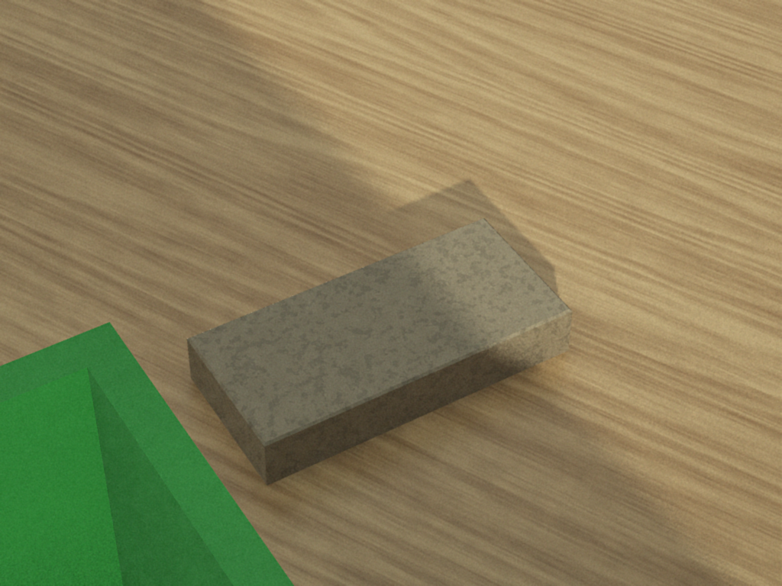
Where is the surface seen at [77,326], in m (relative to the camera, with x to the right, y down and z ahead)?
(-0.106, 0.011, 0.600)

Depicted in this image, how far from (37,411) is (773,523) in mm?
270

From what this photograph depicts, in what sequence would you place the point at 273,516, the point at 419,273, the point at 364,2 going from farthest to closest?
the point at 364,2 → the point at 419,273 → the point at 273,516

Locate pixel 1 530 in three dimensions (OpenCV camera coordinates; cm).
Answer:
(-8.1, 5.0, 37.2)

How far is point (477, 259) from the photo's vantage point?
0.596m

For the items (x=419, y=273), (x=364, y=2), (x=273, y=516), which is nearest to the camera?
(x=273, y=516)

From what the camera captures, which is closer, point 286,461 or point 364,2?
point 286,461

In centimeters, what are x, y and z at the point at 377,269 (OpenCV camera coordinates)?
(-0.4, -0.8, 59.2)

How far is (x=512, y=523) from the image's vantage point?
21.34 inches

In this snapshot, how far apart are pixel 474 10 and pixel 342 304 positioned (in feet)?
0.655

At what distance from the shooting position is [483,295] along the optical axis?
1.916ft

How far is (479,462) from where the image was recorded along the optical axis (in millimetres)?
559

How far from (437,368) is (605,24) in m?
0.224

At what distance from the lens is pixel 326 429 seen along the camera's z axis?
1.802ft

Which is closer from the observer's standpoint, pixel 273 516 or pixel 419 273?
pixel 273 516

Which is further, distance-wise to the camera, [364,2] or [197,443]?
[364,2]

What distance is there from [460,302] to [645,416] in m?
0.070

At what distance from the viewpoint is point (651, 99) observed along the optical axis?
0.691 metres

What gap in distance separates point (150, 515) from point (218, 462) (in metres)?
0.205

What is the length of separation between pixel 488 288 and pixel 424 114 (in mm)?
119

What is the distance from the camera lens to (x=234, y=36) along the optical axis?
0.718 metres

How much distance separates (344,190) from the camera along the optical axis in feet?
2.137

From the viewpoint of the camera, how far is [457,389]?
57.3cm
